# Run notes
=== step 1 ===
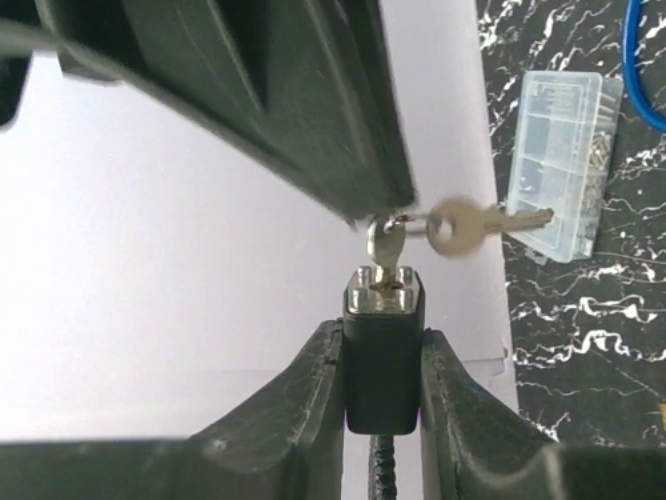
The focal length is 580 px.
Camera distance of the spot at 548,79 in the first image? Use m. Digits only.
0.635

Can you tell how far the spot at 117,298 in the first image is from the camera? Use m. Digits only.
0.727

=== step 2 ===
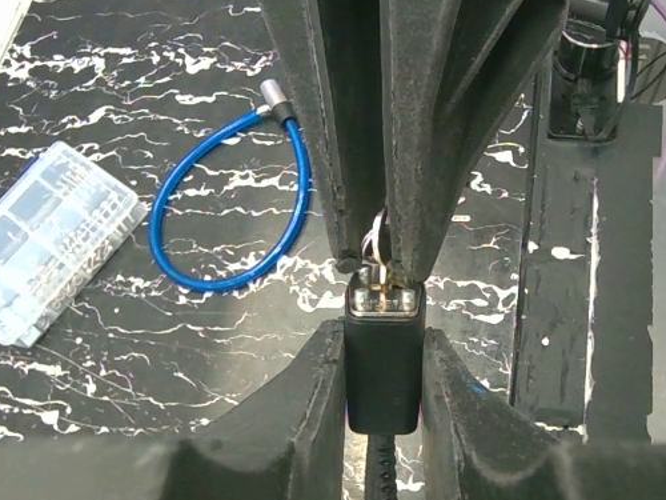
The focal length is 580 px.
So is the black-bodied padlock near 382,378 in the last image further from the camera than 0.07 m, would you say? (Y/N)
Y

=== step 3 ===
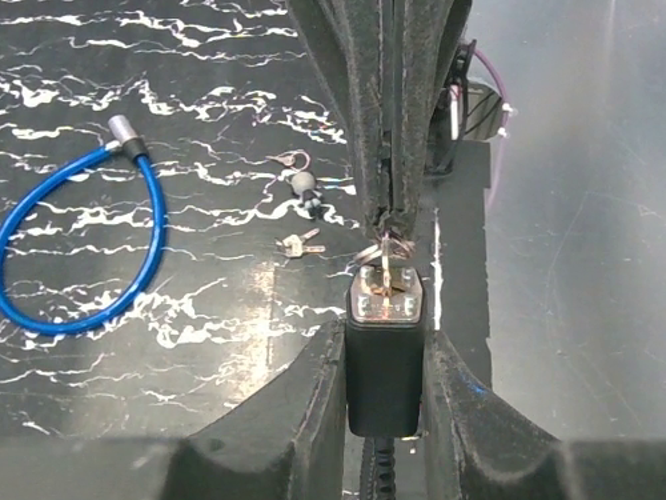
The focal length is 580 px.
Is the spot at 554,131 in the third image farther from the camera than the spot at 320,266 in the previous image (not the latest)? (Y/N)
Y

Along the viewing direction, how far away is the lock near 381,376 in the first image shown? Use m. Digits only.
0.128

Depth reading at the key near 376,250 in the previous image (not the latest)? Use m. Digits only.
0.135

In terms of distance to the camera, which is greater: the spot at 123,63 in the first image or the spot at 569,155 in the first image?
spot at 569,155 in the first image

